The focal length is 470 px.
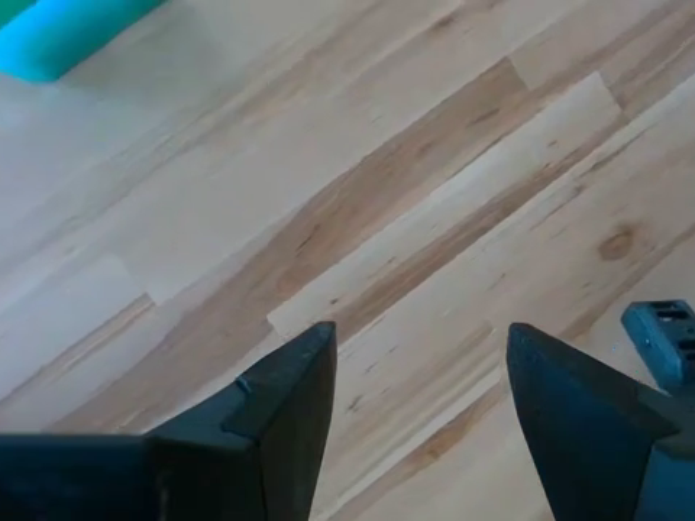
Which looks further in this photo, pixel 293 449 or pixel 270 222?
pixel 270 222

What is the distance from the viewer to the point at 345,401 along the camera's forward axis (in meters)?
0.308

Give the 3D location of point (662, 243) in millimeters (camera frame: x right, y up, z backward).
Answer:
(229, 12, -321)

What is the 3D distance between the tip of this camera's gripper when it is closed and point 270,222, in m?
0.208

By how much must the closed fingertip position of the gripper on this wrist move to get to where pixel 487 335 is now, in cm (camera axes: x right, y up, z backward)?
(7.6, -3.1, -20.6)

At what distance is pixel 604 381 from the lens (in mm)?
73

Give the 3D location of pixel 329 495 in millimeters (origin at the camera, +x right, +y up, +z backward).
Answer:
(-12, -156, -310)

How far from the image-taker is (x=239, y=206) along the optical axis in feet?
0.978

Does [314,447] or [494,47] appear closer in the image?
[314,447]

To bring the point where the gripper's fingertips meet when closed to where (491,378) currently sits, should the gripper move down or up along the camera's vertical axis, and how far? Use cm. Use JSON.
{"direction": "down", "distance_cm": 6.1}

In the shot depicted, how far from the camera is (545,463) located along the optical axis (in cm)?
8.4

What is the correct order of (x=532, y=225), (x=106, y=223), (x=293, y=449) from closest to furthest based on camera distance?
(x=293, y=449), (x=106, y=223), (x=532, y=225)

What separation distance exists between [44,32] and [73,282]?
0.136 m

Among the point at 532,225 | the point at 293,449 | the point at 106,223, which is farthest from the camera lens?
the point at 532,225

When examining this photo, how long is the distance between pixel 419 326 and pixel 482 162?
0.118m

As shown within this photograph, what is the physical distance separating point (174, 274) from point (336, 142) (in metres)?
0.130

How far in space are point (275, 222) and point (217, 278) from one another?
0.164 feet

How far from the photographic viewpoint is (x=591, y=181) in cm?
31.5

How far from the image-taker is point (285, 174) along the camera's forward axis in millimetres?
299

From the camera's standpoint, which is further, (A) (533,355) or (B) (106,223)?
(B) (106,223)

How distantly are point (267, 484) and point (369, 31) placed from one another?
0.297 m

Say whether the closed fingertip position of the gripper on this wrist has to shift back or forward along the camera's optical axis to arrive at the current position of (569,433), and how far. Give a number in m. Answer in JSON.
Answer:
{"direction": "back", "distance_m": 0.033}

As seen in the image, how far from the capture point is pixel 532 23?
30.8 cm

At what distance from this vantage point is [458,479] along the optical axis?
31.7 cm

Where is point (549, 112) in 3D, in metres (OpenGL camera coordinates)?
(0.139, 0.102, -0.311)

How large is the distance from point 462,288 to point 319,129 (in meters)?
0.140

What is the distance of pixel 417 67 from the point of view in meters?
0.303
